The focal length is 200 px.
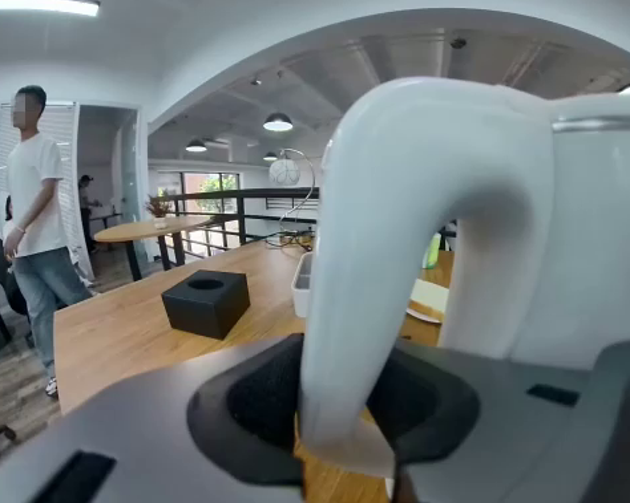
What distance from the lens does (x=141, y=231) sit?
1.180 meters

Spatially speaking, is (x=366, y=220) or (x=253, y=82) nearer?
(x=366, y=220)

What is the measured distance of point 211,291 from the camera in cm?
31.7

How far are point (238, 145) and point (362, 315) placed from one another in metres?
6.922

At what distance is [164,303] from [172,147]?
6616 millimetres

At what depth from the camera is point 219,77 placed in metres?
1.479

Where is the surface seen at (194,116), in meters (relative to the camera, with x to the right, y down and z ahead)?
(-3.588, -3.920, 4.688)

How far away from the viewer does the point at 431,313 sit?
1.095ft

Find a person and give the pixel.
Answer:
(29,218)

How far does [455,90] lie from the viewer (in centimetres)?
5.2

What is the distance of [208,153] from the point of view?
5.530m

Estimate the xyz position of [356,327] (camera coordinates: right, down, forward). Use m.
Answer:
(0.014, 0.026, 0.066)

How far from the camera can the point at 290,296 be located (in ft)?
1.451

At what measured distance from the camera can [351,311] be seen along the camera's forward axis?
0.065m

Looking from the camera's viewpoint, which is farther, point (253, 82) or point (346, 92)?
point (346, 92)

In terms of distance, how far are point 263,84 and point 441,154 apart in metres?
5.239

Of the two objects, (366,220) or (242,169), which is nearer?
(366,220)

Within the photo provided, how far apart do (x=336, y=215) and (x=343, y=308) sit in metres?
0.031
